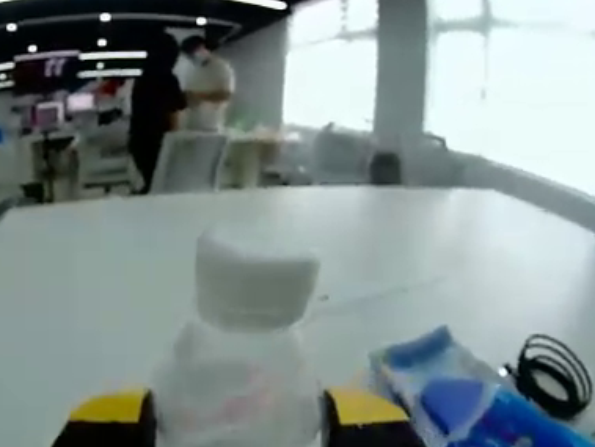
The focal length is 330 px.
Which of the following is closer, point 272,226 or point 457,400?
point 457,400

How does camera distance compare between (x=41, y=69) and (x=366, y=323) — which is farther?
(x=41, y=69)

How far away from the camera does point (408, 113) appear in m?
2.867

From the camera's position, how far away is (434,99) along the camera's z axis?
103.38 inches

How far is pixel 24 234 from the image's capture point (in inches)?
18.44

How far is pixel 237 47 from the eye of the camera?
213.66 inches

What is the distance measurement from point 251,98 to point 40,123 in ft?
11.598

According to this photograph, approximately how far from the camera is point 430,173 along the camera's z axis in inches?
61.87

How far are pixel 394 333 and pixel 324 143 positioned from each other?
249.2 centimetres

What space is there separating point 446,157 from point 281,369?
1.828 meters

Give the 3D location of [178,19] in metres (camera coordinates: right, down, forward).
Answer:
(-1.713, -3.316, 4.360)

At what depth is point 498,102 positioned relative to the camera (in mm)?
2111

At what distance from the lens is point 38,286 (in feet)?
1.047

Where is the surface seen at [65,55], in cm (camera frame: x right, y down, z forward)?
(-182.7, -147.6, 201.9)

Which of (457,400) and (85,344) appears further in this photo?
(85,344)

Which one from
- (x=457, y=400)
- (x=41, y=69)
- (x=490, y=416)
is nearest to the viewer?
(x=490, y=416)

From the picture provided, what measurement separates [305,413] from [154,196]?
789 mm

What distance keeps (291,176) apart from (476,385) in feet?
8.474

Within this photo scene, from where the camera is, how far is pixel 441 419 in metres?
0.211

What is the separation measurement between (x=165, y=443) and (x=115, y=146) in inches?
112.68

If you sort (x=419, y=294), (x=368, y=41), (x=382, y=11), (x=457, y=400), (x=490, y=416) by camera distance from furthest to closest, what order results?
(x=368, y=41) > (x=382, y=11) > (x=419, y=294) > (x=457, y=400) > (x=490, y=416)

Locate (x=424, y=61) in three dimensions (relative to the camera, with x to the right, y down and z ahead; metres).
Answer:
(1.196, -1.445, 2.605)

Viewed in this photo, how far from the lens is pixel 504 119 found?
6.877 ft
